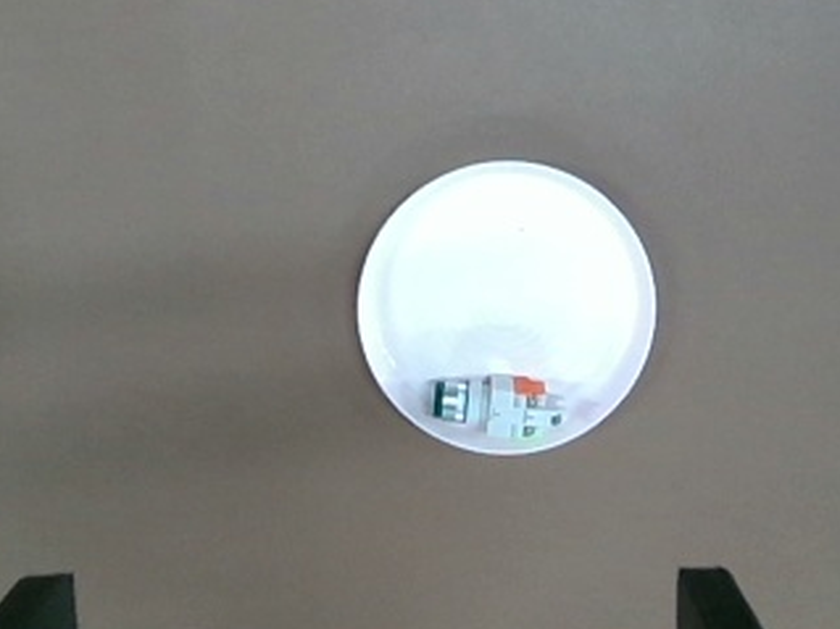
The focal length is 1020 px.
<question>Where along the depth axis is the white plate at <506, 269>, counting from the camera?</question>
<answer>0.643 metres</answer>
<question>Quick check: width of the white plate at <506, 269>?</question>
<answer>0.184 metres</answer>
